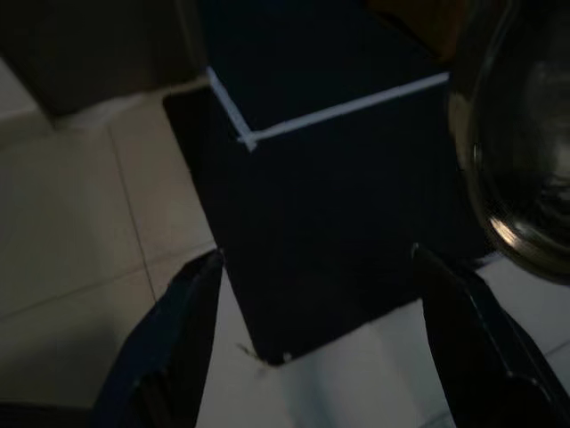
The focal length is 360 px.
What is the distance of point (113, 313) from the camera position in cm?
79.9

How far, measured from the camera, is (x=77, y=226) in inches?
35.50

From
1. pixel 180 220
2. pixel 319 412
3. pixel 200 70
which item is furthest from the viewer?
pixel 200 70

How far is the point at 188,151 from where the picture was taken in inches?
40.25

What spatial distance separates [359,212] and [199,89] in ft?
2.17

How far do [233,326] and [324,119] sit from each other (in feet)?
2.12

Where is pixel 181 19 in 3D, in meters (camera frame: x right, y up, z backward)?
(-0.296, 0.536, -1.003)

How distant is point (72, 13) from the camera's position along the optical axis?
0.89 metres

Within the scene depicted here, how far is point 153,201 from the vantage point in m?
0.93

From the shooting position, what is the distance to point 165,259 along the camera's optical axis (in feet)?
2.79

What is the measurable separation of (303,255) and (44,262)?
61.8cm

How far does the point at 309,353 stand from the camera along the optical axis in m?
0.73

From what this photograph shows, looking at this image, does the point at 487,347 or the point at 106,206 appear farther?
the point at 106,206

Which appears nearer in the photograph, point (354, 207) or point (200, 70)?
point (354, 207)

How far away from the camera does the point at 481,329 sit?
0.07 meters

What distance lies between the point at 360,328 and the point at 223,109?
0.75 m

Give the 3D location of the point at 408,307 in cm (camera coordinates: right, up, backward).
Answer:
(25.8, -20.3, -77.7)

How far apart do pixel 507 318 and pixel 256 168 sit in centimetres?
92.9

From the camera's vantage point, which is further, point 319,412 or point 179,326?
point 319,412

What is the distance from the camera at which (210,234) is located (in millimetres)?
879

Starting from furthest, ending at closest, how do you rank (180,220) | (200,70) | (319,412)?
(200,70) > (180,220) > (319,412)

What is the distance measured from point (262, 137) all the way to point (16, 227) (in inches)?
26.46

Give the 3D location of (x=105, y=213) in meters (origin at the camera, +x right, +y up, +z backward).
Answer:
(-0.463, -0.002, -0.919)
